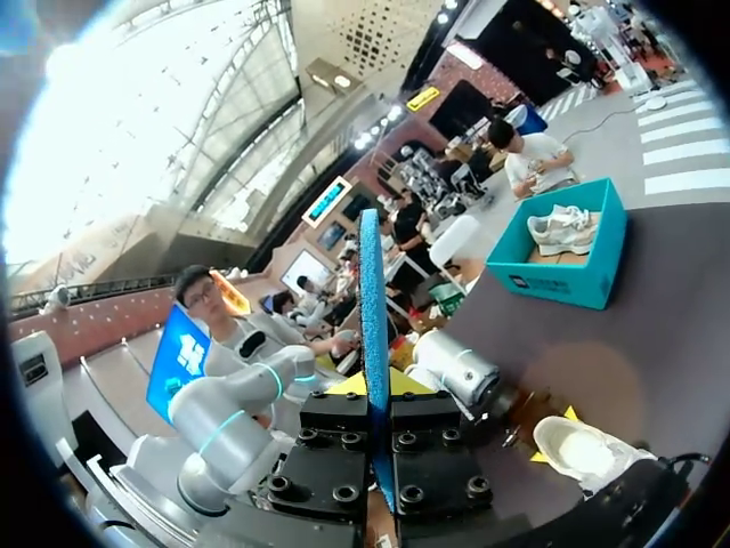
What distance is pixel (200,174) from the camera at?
Roughly 392 cm
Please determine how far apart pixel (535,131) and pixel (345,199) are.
Roughly 592 cm
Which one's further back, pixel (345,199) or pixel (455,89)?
Pixel (345,199)
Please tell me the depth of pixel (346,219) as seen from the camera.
Roughly 727 cm
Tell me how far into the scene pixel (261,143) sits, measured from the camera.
Roughly 491 cm
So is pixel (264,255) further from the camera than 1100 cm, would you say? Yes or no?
No
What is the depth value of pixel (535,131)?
Roughly 213 cm
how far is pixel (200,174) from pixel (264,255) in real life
Roughly 384 cm
